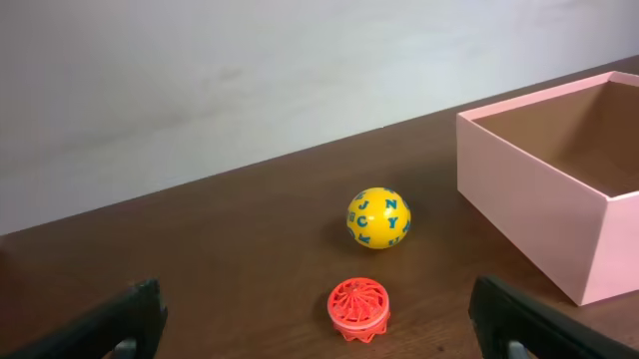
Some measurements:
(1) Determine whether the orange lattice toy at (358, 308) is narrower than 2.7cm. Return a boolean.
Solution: false
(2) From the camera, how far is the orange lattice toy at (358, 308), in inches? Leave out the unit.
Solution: 10.5
